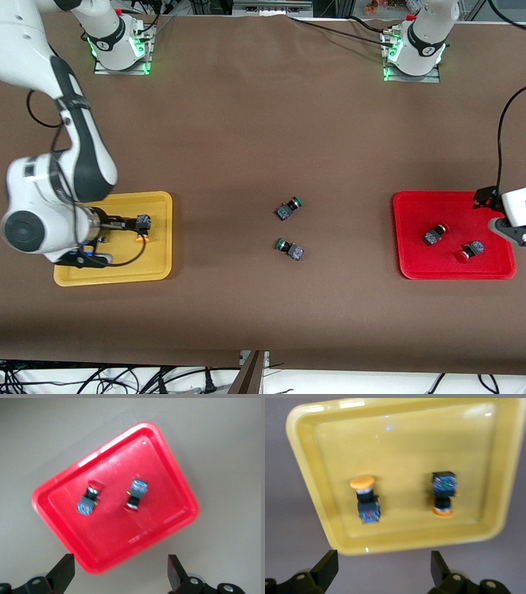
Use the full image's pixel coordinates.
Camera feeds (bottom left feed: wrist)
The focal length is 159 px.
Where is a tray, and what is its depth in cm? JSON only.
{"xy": [122, 533], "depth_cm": 41.4}
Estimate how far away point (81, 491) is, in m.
0.384
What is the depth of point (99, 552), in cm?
42.4
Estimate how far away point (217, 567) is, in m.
0.454
